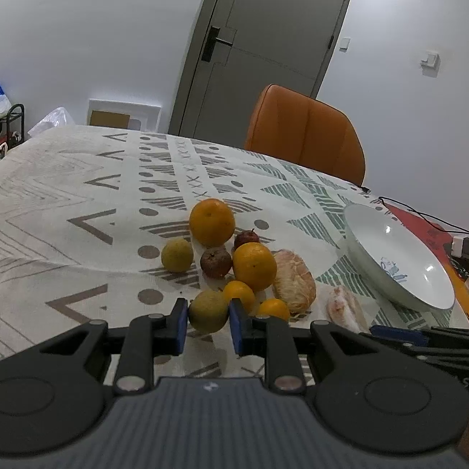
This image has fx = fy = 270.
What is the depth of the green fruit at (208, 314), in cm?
15.1
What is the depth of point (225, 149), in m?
0.490
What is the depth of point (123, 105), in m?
1.426
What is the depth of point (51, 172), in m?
0.280
